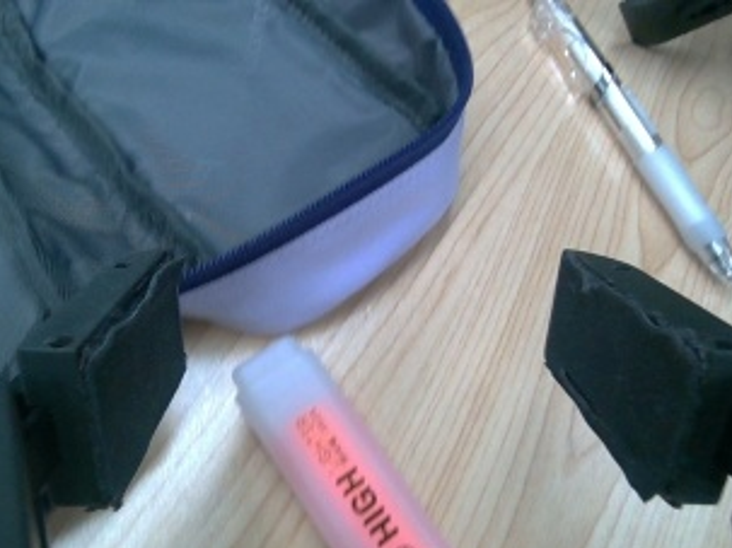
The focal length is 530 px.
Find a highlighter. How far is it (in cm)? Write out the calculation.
Position in the image: (353, 484)
Endpoints: (302, 506), (381, 451)
Size in the image = sqrt((381 - 302)**2 + (506 - 451)**2) = 96 px
True size ~ 2.5 cm
Distance = focal length * true size / size in the image = 530 * 2.5 / 96 = 13.8 cm
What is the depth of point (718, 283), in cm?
17.7
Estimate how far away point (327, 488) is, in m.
0.130
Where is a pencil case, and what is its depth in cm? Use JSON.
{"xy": [221, 146], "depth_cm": 17.8}
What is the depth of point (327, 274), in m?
0.148
